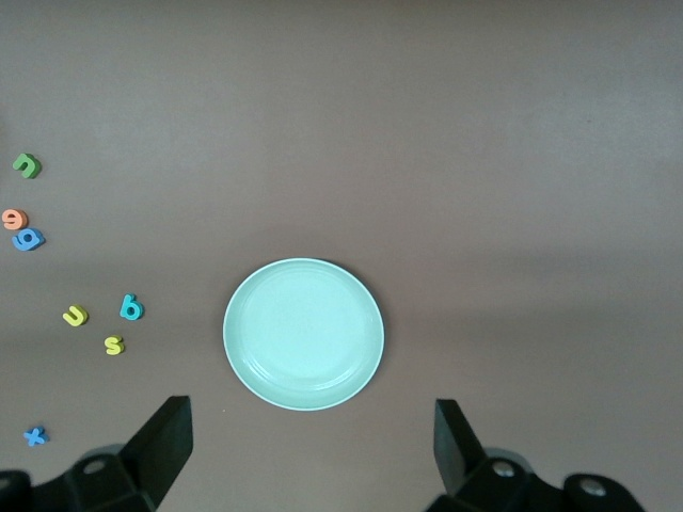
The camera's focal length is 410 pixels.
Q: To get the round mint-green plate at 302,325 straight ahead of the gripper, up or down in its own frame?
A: down
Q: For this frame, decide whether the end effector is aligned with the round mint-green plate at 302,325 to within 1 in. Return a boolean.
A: False
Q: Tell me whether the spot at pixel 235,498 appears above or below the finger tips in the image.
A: Below
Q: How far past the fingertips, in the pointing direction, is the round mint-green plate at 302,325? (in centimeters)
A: 35.5
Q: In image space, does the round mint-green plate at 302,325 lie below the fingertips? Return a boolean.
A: False
